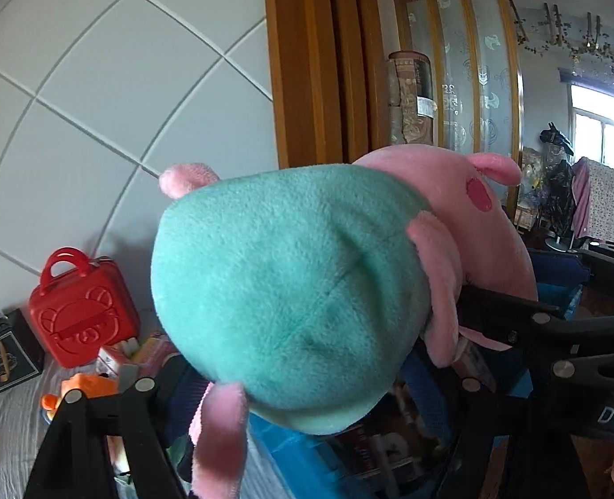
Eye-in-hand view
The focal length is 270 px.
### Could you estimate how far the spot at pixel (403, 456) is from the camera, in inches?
9.4

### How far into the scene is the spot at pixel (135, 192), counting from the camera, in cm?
63.3

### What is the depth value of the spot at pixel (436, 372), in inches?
3.0

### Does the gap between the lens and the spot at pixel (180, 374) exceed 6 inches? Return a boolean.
false

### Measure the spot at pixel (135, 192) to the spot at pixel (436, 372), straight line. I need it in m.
0.786

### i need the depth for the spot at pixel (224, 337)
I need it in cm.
7.0

